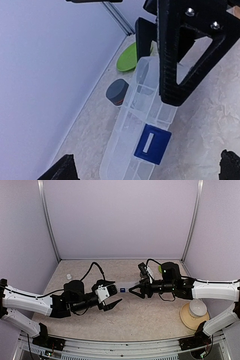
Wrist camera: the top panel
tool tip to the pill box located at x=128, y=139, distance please I estimate 0.076 m.
